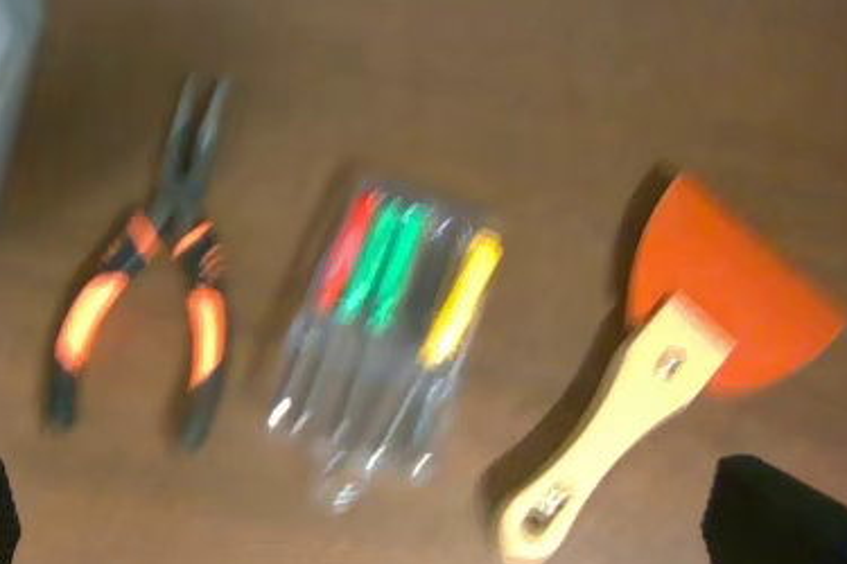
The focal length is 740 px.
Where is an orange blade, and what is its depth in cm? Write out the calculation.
Position in the image: (705, 258)
Opposite edges: (644, 234), (796, 369)
Apparent span = sqrt((796 - 644)^2 + (369 - 234)^2) = 203 px
True span ≈ 8.6 cm
Distance = focal length * true span / apparent span = 740 * 8.6 / 203 = 31.3 cm
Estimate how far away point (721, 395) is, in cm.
32.4
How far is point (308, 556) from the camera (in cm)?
28.9
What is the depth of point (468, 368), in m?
0.318
